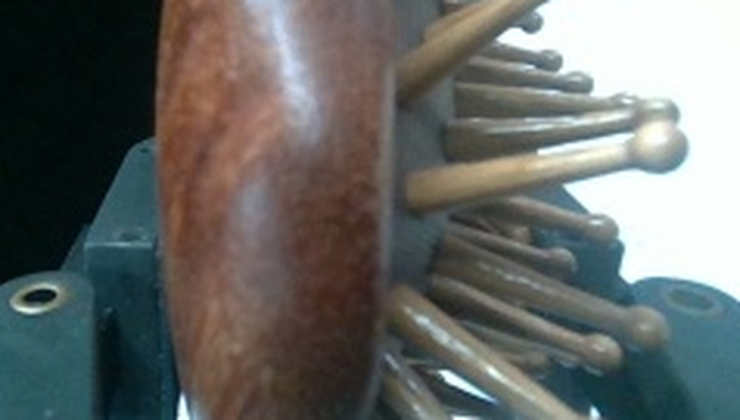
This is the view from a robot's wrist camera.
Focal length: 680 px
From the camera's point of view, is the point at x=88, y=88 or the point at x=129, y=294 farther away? point at x=88, y=88
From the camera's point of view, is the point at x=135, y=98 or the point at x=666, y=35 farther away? point at x=135, y=98
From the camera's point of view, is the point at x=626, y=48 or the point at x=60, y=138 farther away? point at x=60, y=138
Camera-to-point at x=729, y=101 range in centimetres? 33.7
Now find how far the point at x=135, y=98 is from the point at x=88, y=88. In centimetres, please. 9.4
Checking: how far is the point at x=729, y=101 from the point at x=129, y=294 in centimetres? 32.8
